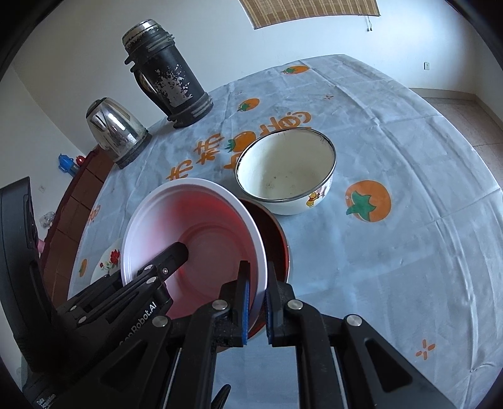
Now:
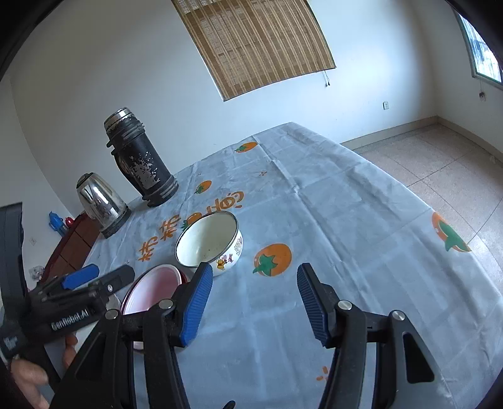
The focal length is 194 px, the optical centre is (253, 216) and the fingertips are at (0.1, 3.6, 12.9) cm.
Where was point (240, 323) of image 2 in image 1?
[335, 284]
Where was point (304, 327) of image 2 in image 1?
[411, 291]
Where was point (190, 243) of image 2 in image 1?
[252, 167]
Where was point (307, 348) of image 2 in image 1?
[413, 318]
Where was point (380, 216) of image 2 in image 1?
[466, 178]
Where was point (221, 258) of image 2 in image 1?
[316, 191]
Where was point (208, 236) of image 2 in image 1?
[274, 158]
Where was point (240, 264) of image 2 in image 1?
[327, 200]
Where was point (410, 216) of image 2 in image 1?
[488, 189]
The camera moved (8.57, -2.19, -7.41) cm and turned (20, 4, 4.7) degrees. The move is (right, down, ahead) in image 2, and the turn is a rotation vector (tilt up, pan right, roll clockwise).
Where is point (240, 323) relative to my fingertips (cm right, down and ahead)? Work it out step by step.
Match in image 1: (335, 284)
Lens distortion: too large to triangulate
Depth ≈ 20.3 cm
Right of the camera ≈ -1.5 cm
Down from the camera ≈ 12.6 cm
Offset = (right, down, depth) - fingertips = (-1.5, 12.6, 20.3) - (0.1, 3.6, 12.9) = (-1.6, 9.0, 7.4) cm
Between the fingers? no
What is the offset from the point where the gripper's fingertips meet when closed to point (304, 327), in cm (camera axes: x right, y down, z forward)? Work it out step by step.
Match in image 1: (411, 291)
Lens distortion: too large to triangulate
Depth ≈ 17.4 cm
Right of the camera ≈ 5.4 cm
Down from the camera ≈ 11.6 cm
Offset = (right, down, depth) - fingertips = (5.4, 11.6, 17.4) - (0.1, 3.6, 12.9) = (5.3, 8.0, 4.5) cm
Between the fingers? no
